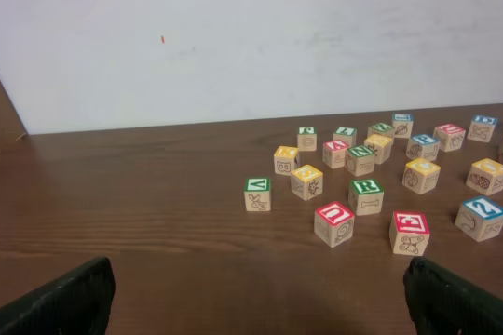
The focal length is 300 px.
Operator: Measure how far the blue-edged cube at (481,215) is from the gripper's fingertips. Use a full sentence.
Robot: Measured at the fingertips, my distance to the blue-edged cube at (481,215) is 0.296 m.
Operator: The gripper must shift which way to line up with the yellow block at (420,166), left or right? Use a full sentence.
Robot: To grasp the yellow block at (420,166), the jaws have to slide right.
Operator: To grab the yellow-faced cube at (489,172), do I steer left or right? Use a full sentence.
Robot: To reach the yellow-faced cube at (489,172), the hand has to go right.
Operator: Depth reading at the yellow-faced cube at (489,172)? Use a full sentence.
Robot: The yellow-faced cube at (489,172) has a depth from the camera of 0.350 m.
Operator: How much more forward travel do the fingers need to be level with the yellow block at (420,166)? Use a full sentence.
Robot: To be level with the yellow block at (420,166), the gripper must still advance 0.265 m.
